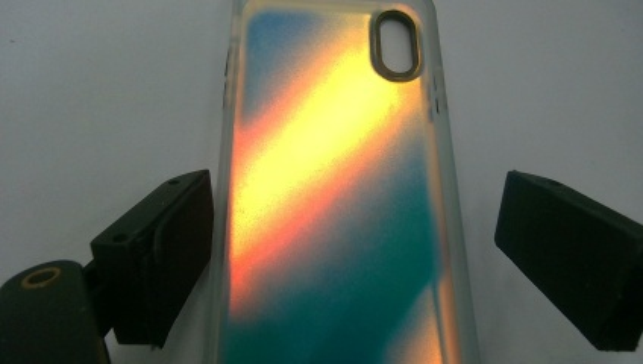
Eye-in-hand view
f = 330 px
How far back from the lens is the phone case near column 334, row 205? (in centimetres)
Around 10.6 centimetres.
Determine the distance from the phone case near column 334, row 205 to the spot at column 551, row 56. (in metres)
Around 0.112 metres.
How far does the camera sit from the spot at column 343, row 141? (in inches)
Maybe 4.4 inches.
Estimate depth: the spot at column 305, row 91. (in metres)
Looks like 0.117 metres.
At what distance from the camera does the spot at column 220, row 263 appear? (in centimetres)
It's about 9.7 centimetres away.
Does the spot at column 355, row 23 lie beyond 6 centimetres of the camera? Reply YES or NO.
YES
